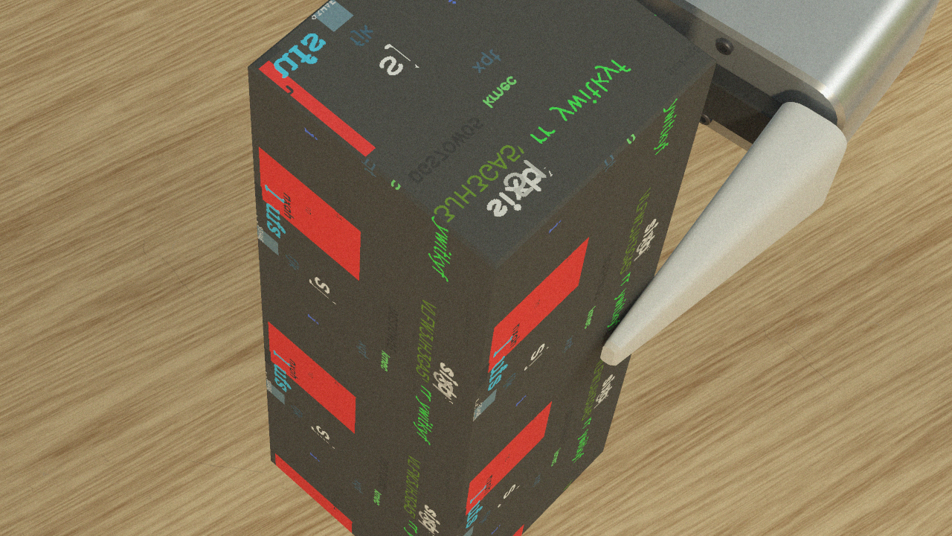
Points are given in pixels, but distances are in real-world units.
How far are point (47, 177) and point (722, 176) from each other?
321 millimetres

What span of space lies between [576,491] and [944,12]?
35.7cm

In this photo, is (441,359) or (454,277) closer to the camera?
(454,277)

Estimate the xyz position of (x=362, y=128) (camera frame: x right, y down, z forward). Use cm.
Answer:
(-2.3, -2.8, 41.1)

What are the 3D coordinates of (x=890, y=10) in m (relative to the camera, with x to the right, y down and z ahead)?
(0.109, -0.068, 0.534)

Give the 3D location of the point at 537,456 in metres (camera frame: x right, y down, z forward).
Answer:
(0.016, 0.050, 0.536)

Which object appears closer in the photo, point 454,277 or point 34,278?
point 454,277

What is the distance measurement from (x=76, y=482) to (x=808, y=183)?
16.92 inches

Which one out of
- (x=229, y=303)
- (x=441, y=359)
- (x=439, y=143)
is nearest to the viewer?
(x=439, y=143)

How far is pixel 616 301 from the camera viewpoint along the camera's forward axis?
0.494 meters

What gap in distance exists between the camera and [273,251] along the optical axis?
47.7cm

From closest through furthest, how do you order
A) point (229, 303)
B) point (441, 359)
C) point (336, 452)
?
point (441, 359)
point (336, 452)
point (229, 303)

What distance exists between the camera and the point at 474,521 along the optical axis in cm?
52.7

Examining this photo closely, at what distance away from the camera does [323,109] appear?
16.24 inches

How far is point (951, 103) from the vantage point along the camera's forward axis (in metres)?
0.995

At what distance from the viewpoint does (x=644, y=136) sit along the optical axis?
419mm

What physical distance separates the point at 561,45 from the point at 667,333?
0.487m

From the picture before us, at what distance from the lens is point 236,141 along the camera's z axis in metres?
0.979

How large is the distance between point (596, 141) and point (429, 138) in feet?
0.111

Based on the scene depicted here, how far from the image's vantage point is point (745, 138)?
0.546m

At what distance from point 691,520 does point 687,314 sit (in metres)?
0.110

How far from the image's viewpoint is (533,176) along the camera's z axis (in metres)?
0.408
